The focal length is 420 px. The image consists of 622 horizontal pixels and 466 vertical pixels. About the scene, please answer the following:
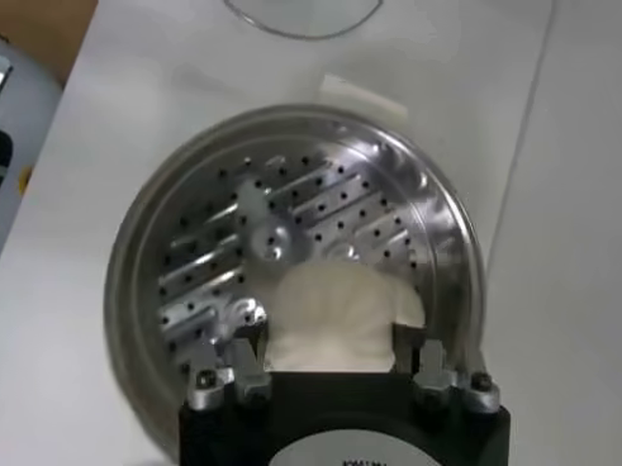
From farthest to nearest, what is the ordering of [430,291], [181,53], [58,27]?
[58,27] > [181,53] > [430,291]

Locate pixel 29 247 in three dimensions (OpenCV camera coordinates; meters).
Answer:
(-0.327, 0.017, 0.477)

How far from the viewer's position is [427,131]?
591 millimetres

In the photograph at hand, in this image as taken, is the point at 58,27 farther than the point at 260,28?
Yes

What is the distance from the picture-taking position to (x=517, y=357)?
1.950ft

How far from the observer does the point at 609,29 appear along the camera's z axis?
666mm

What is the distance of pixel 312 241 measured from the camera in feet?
1.284

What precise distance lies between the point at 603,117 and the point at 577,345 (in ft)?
1.182

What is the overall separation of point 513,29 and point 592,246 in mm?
354

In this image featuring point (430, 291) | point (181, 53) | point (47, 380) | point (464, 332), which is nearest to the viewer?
point (464, 332)

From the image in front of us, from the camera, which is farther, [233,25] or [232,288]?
[233,25]

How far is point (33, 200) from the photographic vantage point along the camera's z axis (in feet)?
1.577

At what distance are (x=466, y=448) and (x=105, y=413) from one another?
479mm

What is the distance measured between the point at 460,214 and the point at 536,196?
0.349 m

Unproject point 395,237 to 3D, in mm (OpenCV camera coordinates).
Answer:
(84, 4, 411)

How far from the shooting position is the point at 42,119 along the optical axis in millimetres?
940

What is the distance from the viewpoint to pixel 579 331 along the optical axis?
0.621 meters

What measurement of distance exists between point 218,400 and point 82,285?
1.367 feet

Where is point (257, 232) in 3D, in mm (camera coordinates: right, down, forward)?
(-49, -1, 380)

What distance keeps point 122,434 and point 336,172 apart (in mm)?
395

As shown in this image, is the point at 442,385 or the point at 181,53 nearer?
the point at 442,385

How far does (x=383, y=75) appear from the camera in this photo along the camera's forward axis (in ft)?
1.907

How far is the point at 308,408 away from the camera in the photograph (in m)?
0.143
